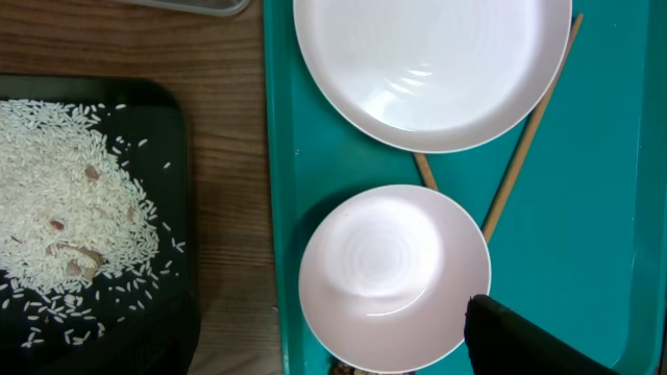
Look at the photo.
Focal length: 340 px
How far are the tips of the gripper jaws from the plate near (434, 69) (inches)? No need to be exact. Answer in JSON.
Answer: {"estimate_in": 8}
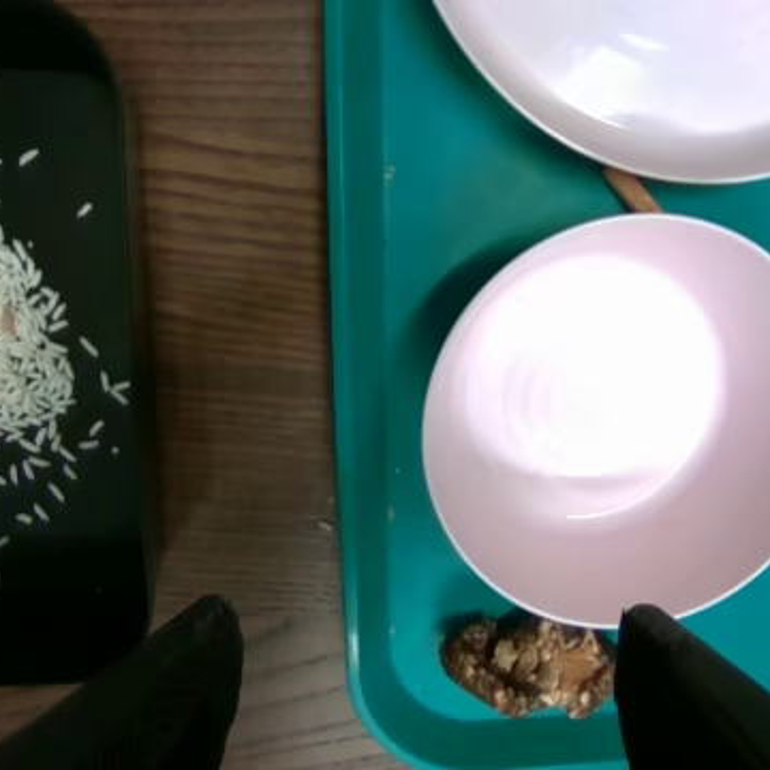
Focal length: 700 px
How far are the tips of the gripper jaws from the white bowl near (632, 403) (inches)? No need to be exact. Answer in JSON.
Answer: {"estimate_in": 6}
